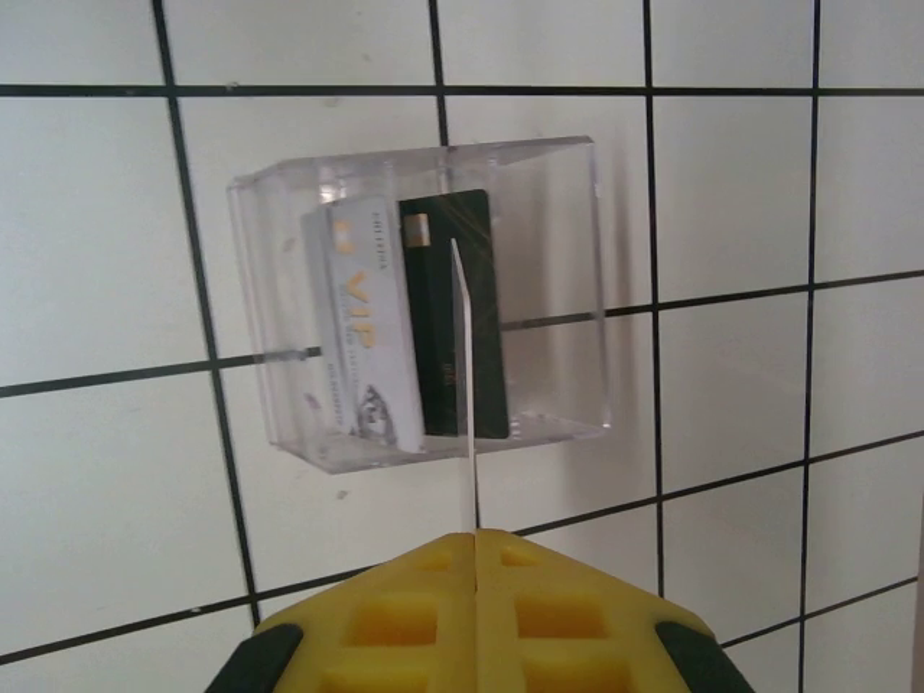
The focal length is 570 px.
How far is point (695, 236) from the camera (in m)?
0.279
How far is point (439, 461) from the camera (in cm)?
25.4
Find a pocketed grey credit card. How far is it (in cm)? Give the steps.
Location: (367, 260)
Opposite edges: (358, 198), (389, 445)
Apparent size = sqrt((389 - 358)^2 + (445 - 198)^2) = 249 px
Physical size ≈ 8.5 cm
Distance from the camera = focal length * physical size / apparent size = 570 * 8.5 / 249 = 19.5 cm
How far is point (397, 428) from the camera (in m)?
0.197
